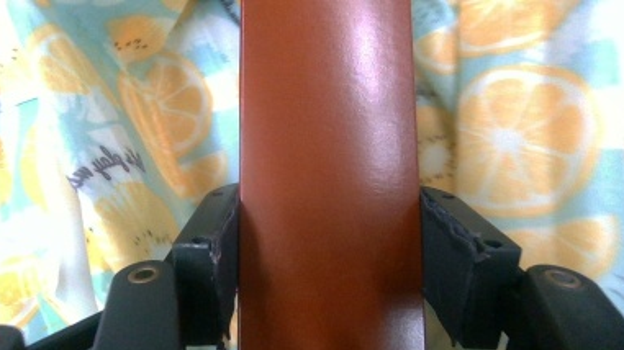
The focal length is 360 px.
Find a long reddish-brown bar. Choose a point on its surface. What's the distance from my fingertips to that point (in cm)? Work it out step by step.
Where the fingertips would meet: pixel (320, 216), depth ≈ 11.2 cm
Long reddish-brown bar: pixel (333, 311), depth ≈ 7.9 cm
Forward = object depth − fingertip depth = 7.9 − 11.2 = -3.3 cm
Right of the fingertips ≈ 0.0 cm
Down from the fingertips ≈ 1.9 cm
Distance = √(forward² + right² + down²) = √((-3.3)² + 0.0² + 1.9²) = 3.8 cm
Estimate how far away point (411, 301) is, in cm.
8.0
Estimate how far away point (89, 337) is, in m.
0.062
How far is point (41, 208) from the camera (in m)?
0.135
